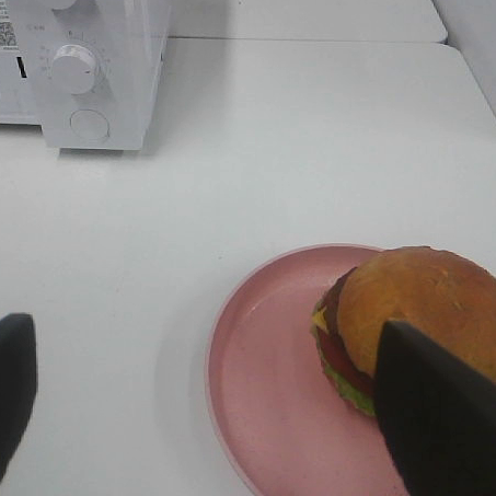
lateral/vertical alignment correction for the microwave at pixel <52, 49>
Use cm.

Lining up the fingers on the microwave means moving them 12.1 cm left and 3.7 cm up.

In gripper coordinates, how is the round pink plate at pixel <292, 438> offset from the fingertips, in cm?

Measured from the fingertips in the gripper frame, the round pink plate lies 5.2 cm right, 17.3 cm down and 16.0 cm forward.

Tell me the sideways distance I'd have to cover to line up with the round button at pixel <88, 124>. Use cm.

To line the gripper up with the round button at pixel <88, 124>, it needs to move 10.5 cm left.

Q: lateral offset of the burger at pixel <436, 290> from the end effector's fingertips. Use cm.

The off-center distance of the burger from the gripper centerline is 12.1 cm right.

